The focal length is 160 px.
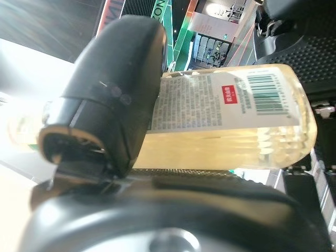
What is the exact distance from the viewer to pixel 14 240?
7.46 inches

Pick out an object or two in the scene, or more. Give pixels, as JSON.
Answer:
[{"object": "bottle", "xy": [236, 120]}]
